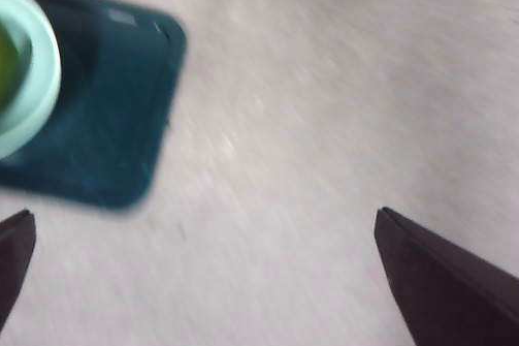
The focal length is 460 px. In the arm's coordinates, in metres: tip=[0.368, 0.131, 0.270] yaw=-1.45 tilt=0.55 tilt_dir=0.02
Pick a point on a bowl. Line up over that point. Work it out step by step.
Bowl: at (41, 88)
Spot straight below the gripper: (184, 203)
Offset right in the picture ≈ -0.100 m
Offset up in the picture ≈ 0.079 m
Picture right, in the arm's axes = (cos(yaw), sin(yaw)) = (cos(-1.45), sin(-1.45)) = (0.121, -0.993)
Picture up, in the arm's axes = (-sin(yaw), cos(yaw)) = (0.993, 0.121)
Move = offset right * picture right + offset up * picture up = -0.100 * (0.121, -0.993) + 0.079 * (0.993, 0.121) = (0.066, 0.109) m
Goal = tip + move = (0.368, 0.131) + (0.066, 0.109) = (0.434, 0.240) m
Distance to move = sqrt(0.066^2 + 0.109^2) = 0.127 m
Lined up already (within 0.02 m)? 0.127 >= 0.02, so no
